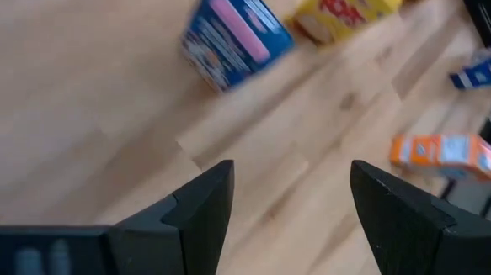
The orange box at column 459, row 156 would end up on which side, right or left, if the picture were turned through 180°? left
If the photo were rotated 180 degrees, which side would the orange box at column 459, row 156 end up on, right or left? left
